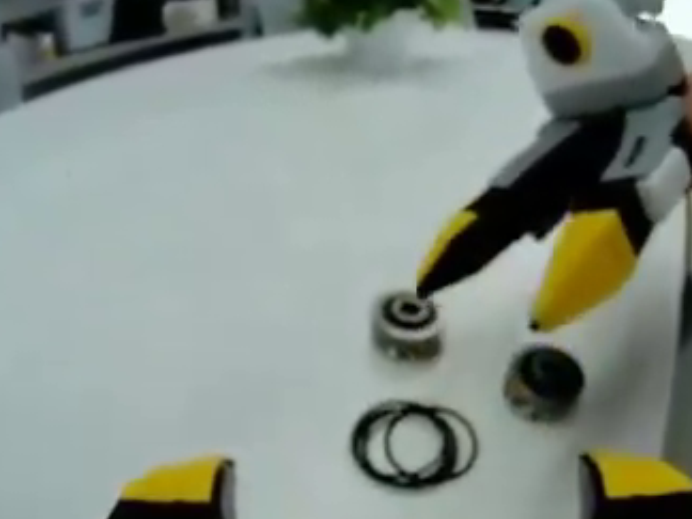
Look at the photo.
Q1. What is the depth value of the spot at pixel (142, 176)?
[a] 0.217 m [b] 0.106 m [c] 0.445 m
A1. c

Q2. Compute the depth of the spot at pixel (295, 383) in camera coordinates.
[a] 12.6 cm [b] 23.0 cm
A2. b

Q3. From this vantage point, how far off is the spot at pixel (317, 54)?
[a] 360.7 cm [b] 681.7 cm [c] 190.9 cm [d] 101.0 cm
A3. d

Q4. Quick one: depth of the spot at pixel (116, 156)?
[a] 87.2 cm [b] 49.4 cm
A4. b

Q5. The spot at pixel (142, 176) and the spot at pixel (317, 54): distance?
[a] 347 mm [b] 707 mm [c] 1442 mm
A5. b

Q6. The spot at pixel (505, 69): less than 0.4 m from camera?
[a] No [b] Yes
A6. a

